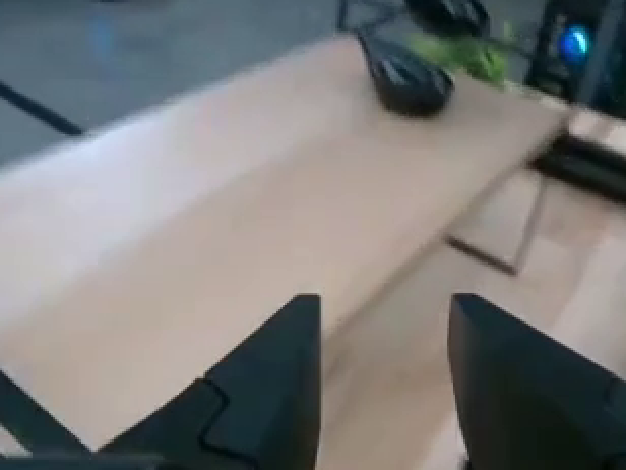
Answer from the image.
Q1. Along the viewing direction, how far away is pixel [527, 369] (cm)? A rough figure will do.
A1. Around 8 cm

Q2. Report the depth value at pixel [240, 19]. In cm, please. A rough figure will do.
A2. Around 350 cm

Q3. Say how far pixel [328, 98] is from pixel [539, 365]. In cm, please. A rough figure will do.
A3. Around 40 cm

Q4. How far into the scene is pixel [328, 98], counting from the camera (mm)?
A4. Around 457 mm

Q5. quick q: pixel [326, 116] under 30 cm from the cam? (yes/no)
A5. No

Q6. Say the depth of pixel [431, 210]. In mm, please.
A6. Around 357 mm

